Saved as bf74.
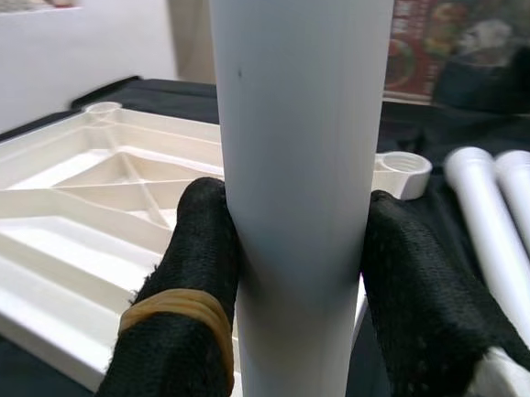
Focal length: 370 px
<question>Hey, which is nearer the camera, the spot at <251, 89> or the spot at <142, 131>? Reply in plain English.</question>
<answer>Of the spot at <142, 131> and the spot at <251, 89>, the one nearer the lens is the spot at <251, 89>.</answer>
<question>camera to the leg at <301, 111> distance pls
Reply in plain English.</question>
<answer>Looking through the camera, the leg at <301, 111> is about 6.3 cm away.</answer>
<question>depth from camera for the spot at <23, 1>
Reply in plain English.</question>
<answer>The spot at <23, 1> is at a depth of 71.8 cm.</answer>
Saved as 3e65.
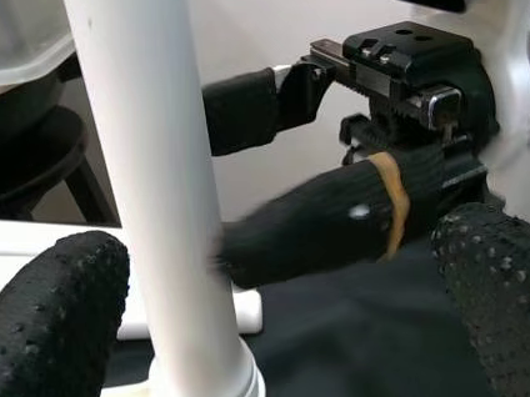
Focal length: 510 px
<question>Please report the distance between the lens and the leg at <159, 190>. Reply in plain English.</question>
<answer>The leg at <159, 190> is at a depth of 18.7 cm.</answer>
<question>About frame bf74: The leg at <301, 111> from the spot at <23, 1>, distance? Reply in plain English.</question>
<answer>The 3D distance between the leg at <301, 111> and the spot at <23, 1> comes to 89.0 cm.</answer>
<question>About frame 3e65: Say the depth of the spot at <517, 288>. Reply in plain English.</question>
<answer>The photo places the spot at <517, 288> at a depth of 7.8 cm.</answer>
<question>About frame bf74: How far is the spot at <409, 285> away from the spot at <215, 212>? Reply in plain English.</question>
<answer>The Euclidean distance from the spot at <409, 285> to the spot at <215, 212> measures 3.9 cm.</answer>
